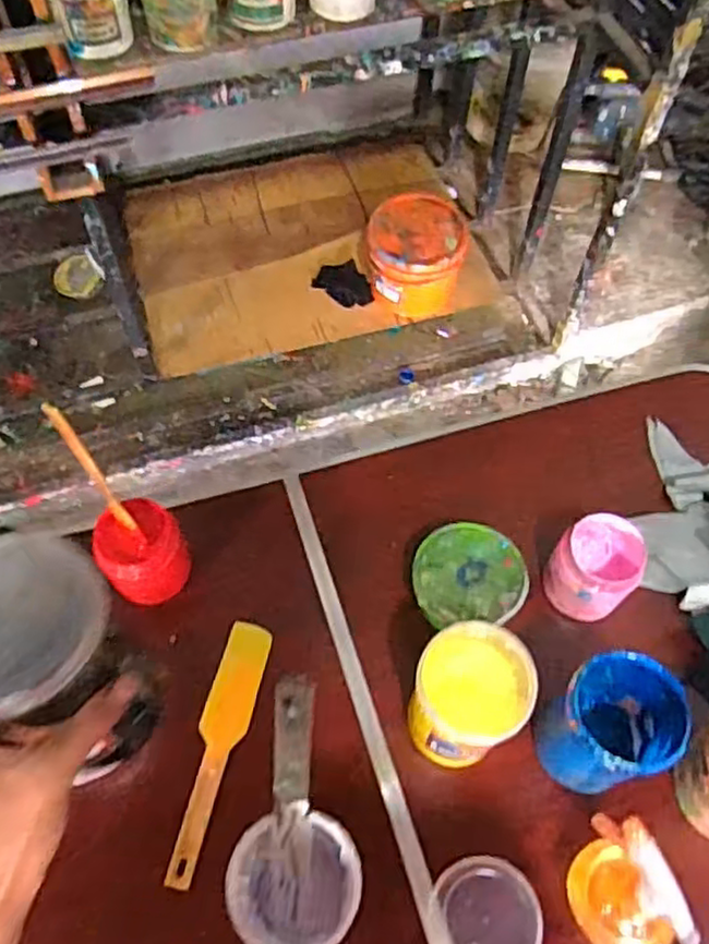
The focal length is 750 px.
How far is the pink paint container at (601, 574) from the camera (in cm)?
80.0
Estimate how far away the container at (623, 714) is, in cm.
67.5
